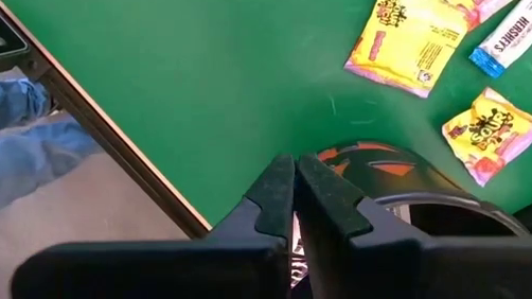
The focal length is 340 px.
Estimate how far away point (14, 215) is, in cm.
138.8
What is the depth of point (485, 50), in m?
0.280
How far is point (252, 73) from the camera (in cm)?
29.8
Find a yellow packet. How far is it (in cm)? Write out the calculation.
Pixel: (418, 28)
Edge pixels: (368, 23), (448, 61)
Span in the image = √((448 - 368)² + (61 - 23)²) = 89 px
Physical span ≈ 7.5 cm
Distance from the camera = focal length × physical span / span in the image = 340 × 7.5 / 89 = 28.7 cm
